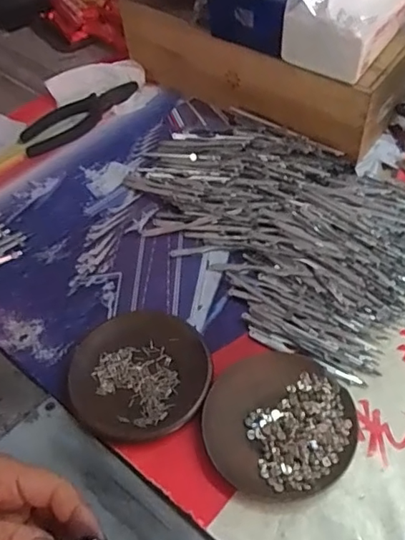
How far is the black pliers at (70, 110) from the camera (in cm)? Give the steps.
Opposite edges: (21, 144), (138, 85)
True size parallel to the image plane ~ 16.0 cm
Apparent size = sqrt((138 - 21)**2 + (144 - 85)**2) = 131 px
Focal length ~ 530 px
Depth = focal length * true size / apparent size = 530 * 16.0 / 131 = 64.7 cm
